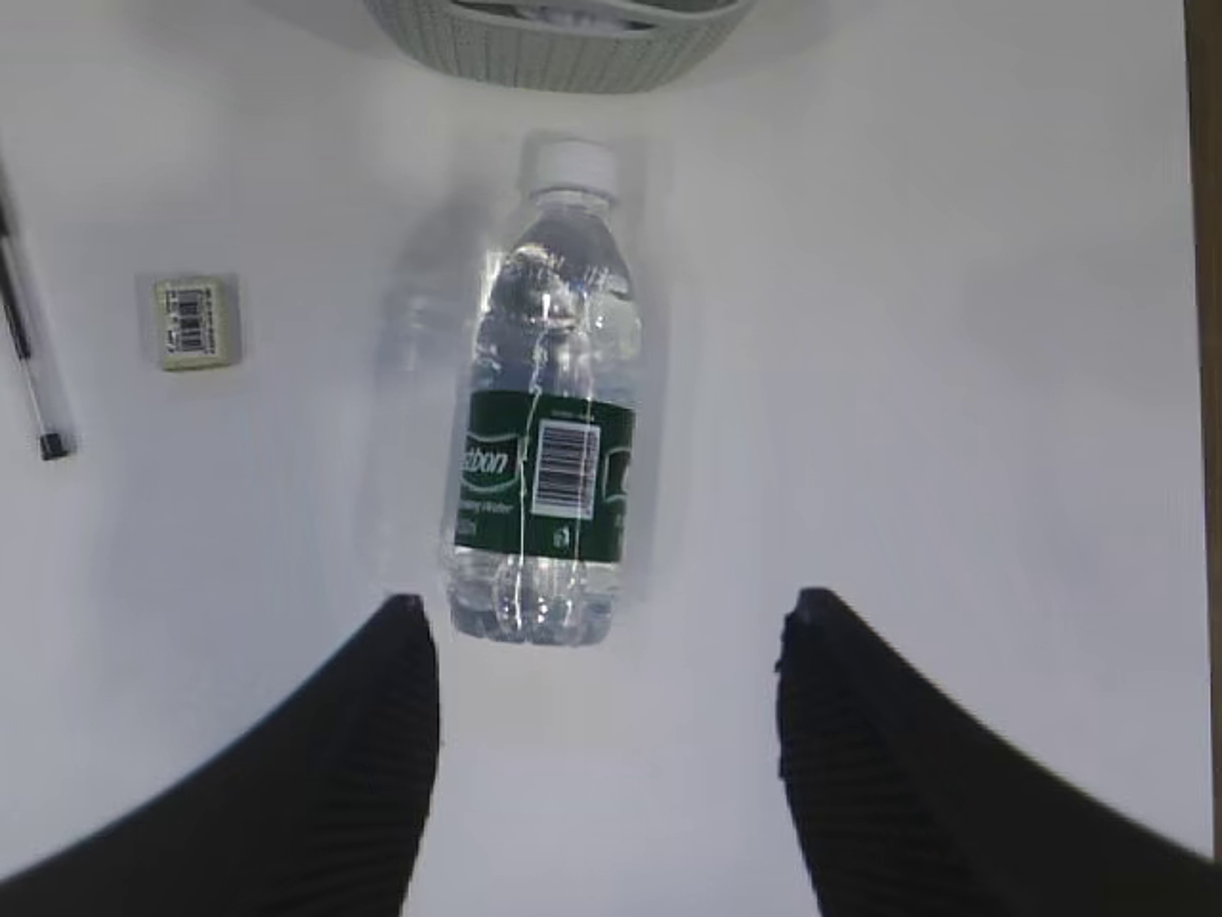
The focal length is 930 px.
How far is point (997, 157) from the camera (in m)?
0.409
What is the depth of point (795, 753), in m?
0.113
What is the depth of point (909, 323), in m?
0.396
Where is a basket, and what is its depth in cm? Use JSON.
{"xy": [562, 46], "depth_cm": 31.8}
